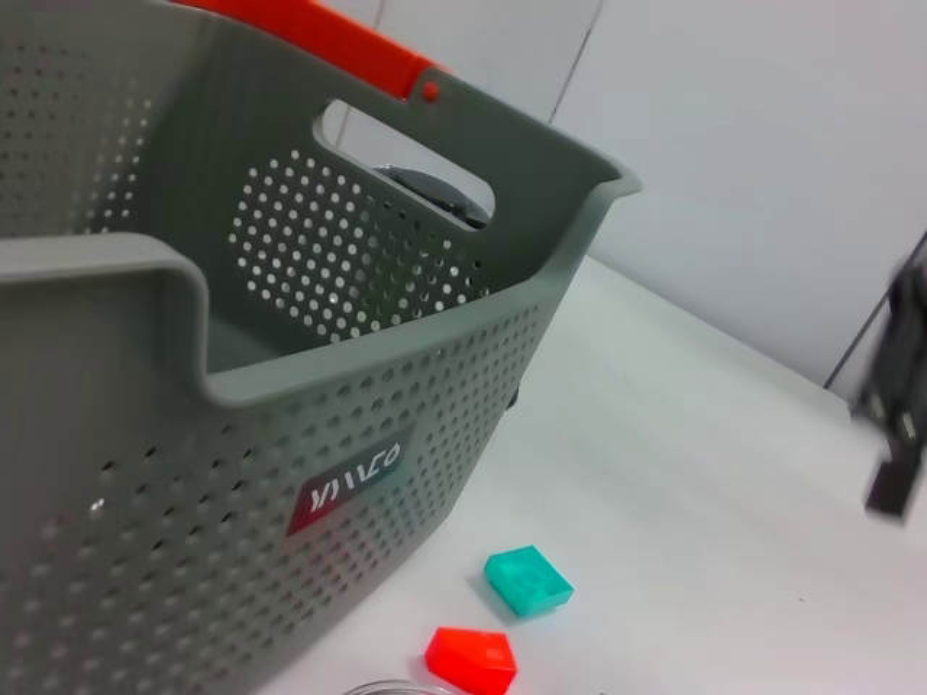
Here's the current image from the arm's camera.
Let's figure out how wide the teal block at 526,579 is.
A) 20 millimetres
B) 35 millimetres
B)
